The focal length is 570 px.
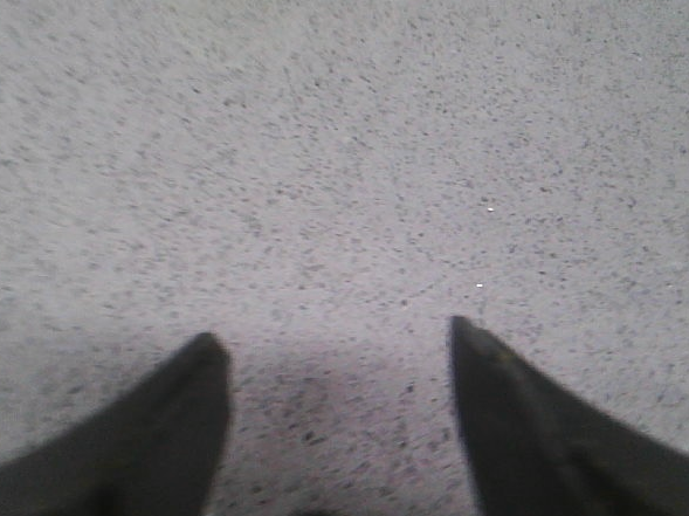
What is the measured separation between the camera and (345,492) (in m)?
0.19

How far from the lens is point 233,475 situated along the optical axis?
183mm

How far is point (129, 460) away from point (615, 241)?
24.0cm

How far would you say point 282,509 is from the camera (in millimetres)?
183

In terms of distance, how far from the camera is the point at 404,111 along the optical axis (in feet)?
0.85

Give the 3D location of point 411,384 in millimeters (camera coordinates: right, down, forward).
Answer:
(24, 45, 209)

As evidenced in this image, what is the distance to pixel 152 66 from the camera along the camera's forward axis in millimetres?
235

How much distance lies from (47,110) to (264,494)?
159 mm

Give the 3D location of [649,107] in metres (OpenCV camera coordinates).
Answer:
(0.156, -0.077, 0.297)

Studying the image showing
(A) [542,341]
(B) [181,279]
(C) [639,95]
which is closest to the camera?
(B) [181,279]

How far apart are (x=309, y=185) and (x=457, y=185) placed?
0.216 feet

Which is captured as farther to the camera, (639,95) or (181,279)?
(639,95)

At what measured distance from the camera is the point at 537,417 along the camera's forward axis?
0.08 meters

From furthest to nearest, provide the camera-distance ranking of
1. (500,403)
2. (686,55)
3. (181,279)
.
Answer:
(686,55)
(181,279)
(500,403)

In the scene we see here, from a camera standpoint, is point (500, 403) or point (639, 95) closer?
point (500, 403)

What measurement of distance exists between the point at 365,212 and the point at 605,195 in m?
0.12

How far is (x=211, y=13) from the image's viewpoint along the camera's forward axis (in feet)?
0.84

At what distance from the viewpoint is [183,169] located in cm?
22.0

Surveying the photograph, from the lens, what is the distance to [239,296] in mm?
205

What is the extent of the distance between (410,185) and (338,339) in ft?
0.25

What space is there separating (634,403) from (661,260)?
69 millimetres

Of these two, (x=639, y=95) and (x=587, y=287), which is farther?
(x=639, y=95)

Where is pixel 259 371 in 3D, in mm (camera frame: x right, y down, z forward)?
(-29, 38, 197)
